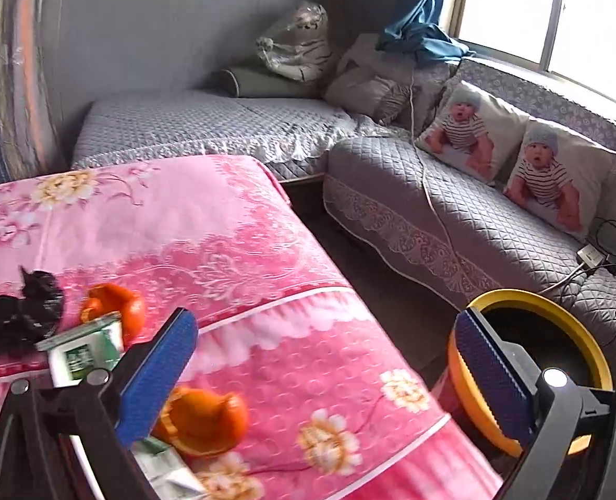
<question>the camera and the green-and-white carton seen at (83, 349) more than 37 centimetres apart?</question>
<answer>No</answer>
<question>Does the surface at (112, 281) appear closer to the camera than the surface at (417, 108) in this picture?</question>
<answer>Yes</answer>
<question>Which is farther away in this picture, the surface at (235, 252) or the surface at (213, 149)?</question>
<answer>The surface at (213, 149)</answer>
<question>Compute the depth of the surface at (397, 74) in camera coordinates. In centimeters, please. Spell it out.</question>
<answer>One hundred fifty-one centimetres</answer>
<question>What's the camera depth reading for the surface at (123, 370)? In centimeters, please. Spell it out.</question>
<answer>Seven centimetres</answer>
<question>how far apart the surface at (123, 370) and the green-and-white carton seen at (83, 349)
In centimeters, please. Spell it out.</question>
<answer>Eighteen centimetres</answer>
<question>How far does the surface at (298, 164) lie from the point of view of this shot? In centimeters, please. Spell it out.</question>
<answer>One hundred sixteen centimetres</answer>
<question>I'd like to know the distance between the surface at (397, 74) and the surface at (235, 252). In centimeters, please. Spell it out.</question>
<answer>One hundred fifty-nine centimetres</answer>
